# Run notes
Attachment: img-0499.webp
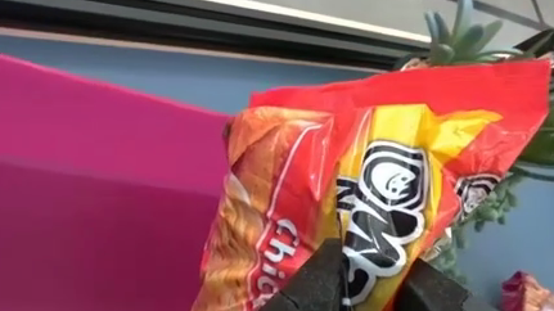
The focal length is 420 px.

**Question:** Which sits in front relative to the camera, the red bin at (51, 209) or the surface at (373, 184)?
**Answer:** surface at (373, 184)

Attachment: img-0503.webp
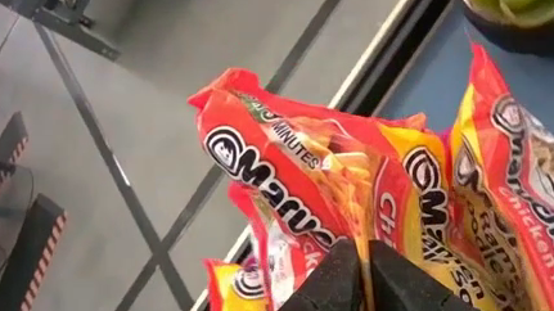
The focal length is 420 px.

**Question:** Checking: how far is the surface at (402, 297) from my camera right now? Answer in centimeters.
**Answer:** 6.9

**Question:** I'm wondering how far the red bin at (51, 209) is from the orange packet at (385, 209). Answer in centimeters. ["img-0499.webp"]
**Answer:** 15.0

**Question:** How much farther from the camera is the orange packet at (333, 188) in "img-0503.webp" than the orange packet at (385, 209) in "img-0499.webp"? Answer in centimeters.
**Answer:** 2.4

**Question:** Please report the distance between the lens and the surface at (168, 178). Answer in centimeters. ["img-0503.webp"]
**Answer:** 195.2

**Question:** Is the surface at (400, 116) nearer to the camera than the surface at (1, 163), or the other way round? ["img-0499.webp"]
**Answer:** surface at (400, 116)

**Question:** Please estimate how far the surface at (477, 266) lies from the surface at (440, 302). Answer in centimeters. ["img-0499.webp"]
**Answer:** 27.1

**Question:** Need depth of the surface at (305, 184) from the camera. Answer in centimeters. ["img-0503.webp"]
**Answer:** 11.7

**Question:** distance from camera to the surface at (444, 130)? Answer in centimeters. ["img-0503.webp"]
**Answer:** 26.7

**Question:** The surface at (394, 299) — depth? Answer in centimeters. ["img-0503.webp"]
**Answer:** 7.2

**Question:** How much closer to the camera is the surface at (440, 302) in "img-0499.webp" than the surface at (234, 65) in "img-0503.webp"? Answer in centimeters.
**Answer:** 182.9

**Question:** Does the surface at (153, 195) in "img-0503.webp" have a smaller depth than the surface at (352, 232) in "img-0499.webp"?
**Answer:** No.

